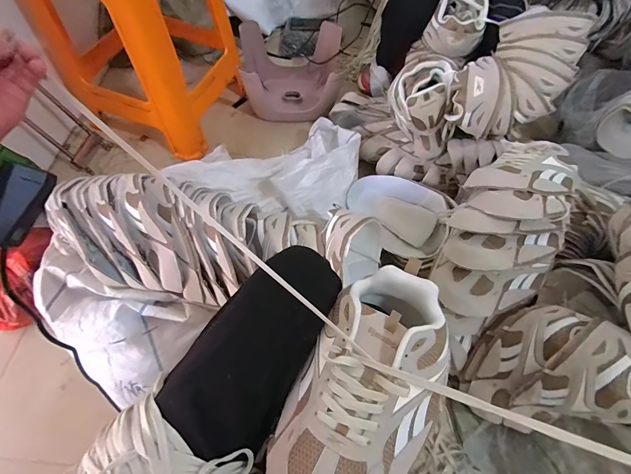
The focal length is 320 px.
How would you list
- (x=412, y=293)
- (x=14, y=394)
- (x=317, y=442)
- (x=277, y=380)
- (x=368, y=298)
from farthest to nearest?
(x=14, y=394)
(x=368, y=298)
(x=412, y=293)
(x=277, y=380)
(x=317, y=442)

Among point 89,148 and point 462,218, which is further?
point 89,148

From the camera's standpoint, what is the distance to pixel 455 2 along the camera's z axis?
72.9cm

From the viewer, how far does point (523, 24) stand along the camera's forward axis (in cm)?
67.8

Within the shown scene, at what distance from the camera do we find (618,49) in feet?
3.790

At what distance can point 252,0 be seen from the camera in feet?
3.609

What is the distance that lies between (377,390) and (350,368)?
31 mm

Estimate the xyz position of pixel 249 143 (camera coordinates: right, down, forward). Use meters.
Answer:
(-0.202, -0.287, 0.993)

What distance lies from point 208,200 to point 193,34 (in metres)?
0.752

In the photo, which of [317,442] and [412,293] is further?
[412,293]

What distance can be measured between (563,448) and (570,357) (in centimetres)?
19.4

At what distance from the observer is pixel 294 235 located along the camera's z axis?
0.627 meters

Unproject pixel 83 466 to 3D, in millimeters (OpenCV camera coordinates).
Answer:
(-216, 213, 301)

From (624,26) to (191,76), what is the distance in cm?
150.0

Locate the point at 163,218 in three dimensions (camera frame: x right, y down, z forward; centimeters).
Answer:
(-27.4, -3.3, 58.2)

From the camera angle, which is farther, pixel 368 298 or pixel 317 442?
pixel 368 298

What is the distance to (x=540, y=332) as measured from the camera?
0.520 metres

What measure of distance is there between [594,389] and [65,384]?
0.915 metres

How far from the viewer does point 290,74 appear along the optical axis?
3.440 feet

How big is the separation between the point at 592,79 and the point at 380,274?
109.1 cm

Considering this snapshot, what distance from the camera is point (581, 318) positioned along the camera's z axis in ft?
1.670

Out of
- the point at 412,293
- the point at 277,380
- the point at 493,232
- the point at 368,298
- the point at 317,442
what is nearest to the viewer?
the point at 317,442

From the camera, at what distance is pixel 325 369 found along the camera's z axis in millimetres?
322
